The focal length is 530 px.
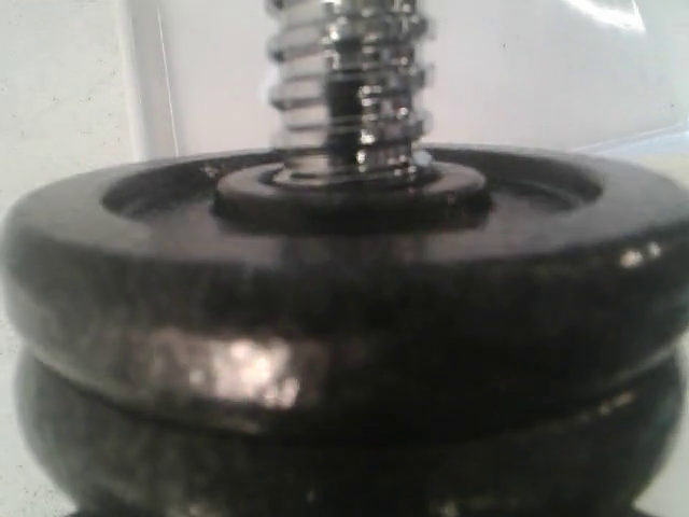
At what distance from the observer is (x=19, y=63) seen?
0.271m

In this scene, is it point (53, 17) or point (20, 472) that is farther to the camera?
point (53, 17)

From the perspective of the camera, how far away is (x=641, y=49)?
249mm

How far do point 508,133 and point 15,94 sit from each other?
0.783ft

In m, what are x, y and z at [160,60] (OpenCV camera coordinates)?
(-0.090, -0.086, 0.264)

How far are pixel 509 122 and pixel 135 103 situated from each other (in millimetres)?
177

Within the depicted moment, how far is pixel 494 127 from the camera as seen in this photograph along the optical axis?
0.791 feet

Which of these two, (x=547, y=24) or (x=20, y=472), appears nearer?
(x=20, y=472)

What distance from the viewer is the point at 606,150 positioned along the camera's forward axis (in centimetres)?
23.4

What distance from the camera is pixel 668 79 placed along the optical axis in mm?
243

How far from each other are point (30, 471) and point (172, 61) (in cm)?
19.0

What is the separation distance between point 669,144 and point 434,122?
0.101 metres

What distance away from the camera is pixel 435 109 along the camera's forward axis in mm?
247

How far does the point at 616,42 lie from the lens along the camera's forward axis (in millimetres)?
251

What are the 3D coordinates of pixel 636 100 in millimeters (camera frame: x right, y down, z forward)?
(132, -60, 241)

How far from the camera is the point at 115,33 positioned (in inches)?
10.64

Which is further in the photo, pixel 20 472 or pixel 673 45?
pixel 673 45
